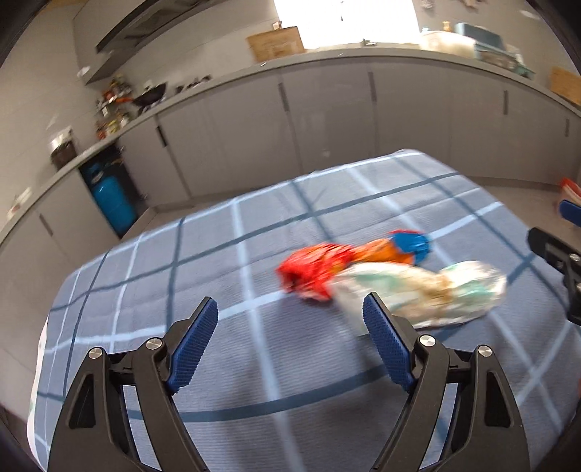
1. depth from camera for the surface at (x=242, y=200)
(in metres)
Close to 0.371 metres.
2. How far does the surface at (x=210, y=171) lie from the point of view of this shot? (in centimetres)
Its depth is about 131.6 centimetres.
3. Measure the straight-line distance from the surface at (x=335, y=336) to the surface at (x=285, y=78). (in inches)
About 43.1 inches apart.
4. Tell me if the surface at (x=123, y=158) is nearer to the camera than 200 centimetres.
yes
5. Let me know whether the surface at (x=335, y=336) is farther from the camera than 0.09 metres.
yes
